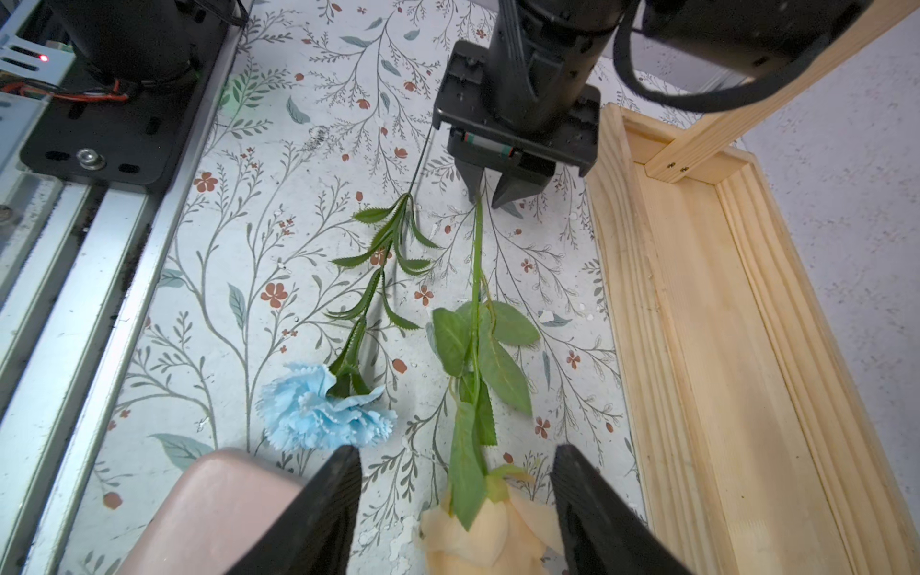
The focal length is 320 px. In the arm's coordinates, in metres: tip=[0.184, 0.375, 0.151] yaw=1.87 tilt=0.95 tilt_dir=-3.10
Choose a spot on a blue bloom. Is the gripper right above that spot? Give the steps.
Blue bloom: pixel (311, 420)
Where the gripper would land: (388, 452)
Error right in the picture ≈ -0.047 m
Error up in the picture ≈ 0.014 m
Picture right, in the arm's axes = (cos(yaw), sin(yaw)) = (cos(1.87), sin(1.87)) = (-0.295, 0.956)
Picture up, in the arm's axes = (-sin(yaw), cos(yaw)) = (-0.956, -0.295)
Move = error right * picture right + error up * picture up = -0.047 * (-0.295, 0.956) + 0.014 * (-0.956, -0.295) = (0.000, -0.049) m
New position = tip + move = (0.184, 0.375) + (0.000, -0.049) = (0.184, 0.326) m
Distance to move = sqrt(0.000^2 + (-0.049)^2) = 0.049 m
Lined up (within 0.02 m)? 0.049 >= 0.02, so no
